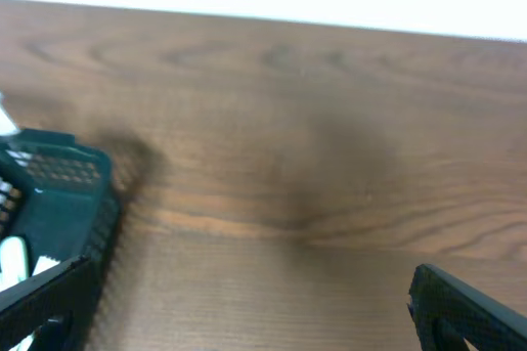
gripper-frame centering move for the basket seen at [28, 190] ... left by 9.3 inches, down by 3.8 inches
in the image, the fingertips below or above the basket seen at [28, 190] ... below
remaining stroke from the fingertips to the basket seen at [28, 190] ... 9.1 inches
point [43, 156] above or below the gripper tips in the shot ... above
